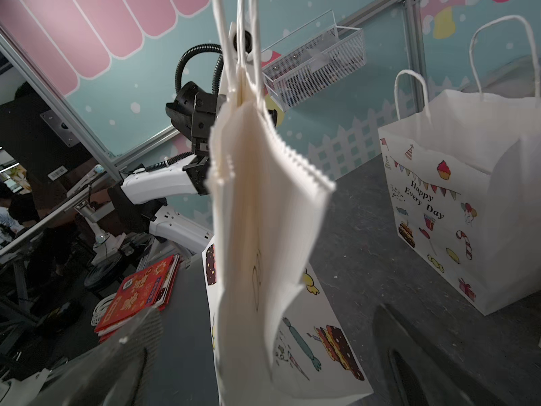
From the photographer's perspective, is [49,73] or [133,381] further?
[49,73]

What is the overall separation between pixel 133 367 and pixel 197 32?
0.741 meters

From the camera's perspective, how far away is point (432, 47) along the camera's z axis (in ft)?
2.309

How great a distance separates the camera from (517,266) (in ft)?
1.127

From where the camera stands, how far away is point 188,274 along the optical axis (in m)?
0.828

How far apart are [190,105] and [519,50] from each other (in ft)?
2.408

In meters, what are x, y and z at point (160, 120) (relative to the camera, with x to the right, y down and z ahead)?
(-0.338, -0.236, 0.685)

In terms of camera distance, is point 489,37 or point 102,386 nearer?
point 102,386

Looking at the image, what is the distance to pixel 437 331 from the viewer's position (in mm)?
397

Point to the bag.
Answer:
(254, 229)

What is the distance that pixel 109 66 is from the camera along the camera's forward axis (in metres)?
0.601

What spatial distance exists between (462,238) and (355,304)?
0.238m

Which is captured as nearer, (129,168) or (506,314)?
(506,314)

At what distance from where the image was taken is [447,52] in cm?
66.7

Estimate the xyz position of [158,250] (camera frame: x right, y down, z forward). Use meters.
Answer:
(-0.523, 0.207, 1.055)

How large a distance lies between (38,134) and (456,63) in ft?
4.178

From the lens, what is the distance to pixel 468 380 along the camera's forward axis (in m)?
0.068

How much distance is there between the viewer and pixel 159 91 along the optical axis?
2.140 ft
